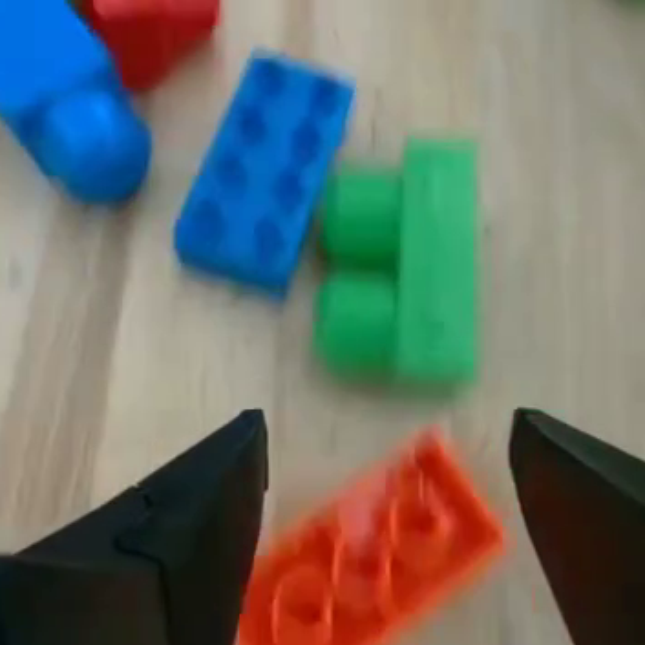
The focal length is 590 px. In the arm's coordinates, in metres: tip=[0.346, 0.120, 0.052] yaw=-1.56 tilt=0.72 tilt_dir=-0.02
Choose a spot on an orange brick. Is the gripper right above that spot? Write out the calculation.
Orange brick: at (366, 547)
Where the gripper would land: (365, 469)
Error right in the picture ≈ 0.000 m
Error up in the picture ≈ -0.019 m
Picture right, in the arm's axes = (cos(yaw), sin(yaw)) = (cos(-1.56), sin(-1.56)) = (0.011, -1.000)
Picture up, in the arm's axes = (-sin(yaw), cos(yaw)) = (1.000, 0.011)
Move = error right * picture right + error up * picture up = 0.000 * (0.011, -1.000) + (-0.019) * (1.000, 0.011) = (-0.019, 0.000) m
New position = tip + move = (0.346, 0.120) + (-0.019, 0.000) = (0.327, 0.120) m
Length of the move = sqrt((-0.019)^2 + 0.000^2) = 0.019 m
Lined up (within 0.02 m)? 0.019 < 0.02, so yes
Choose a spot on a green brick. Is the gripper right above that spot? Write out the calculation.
Green brick: at (404, 260)
Where the gripper would land: (365, 469)
Error right in the picture ≈ 0.007 m
Error up in the picture ≈ 0.046 m
Picture right, in the arm's axes = (cos(yaw), sin(yaw)) = (cos(-1.56), sin(-1.56)) = (0.011, -1.000)
Picture up, in the arm's axes = (-sin(yaw), cos(yaw)) = (1.000, 0.011)
Move = error right * picture right + error up * picture up = 0.007 * (0.011, -1.000) + 0.046 * (1.000, 0.011) = (0.046, -0.006) m
New position = tip + move = (0.346, 0.120) + (0.046, -0.006) = (0.392, 0.114) m
Length of the move = sqrt(0.046^2 + (-0.006)^2) = 0.046 m
Lined up (within 0.02 m)? 0.046 >= 0.02, so no
